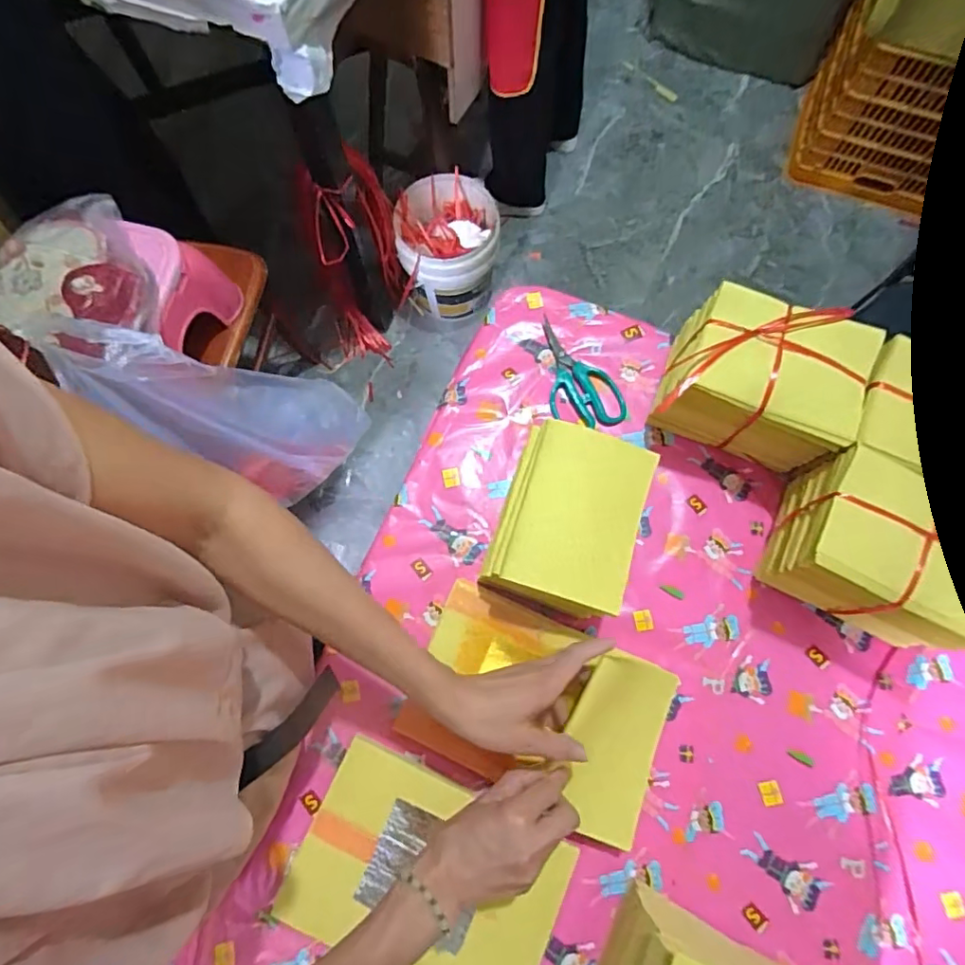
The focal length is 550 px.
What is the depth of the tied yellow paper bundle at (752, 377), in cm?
58.1
